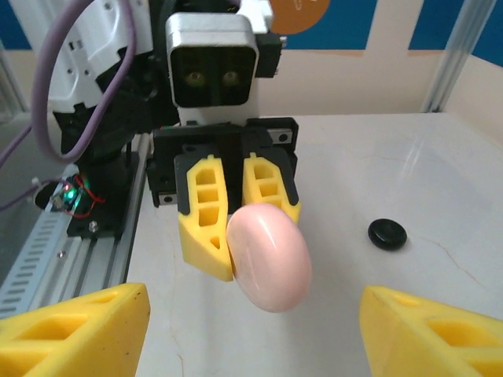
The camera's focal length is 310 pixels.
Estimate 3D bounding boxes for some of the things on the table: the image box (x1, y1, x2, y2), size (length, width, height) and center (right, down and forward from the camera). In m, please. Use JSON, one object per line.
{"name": "black round disc", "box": [368, 218, 407, 251], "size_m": [0.047, 0.039, 0.020], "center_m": [0.180, 0.064, 0.413]}

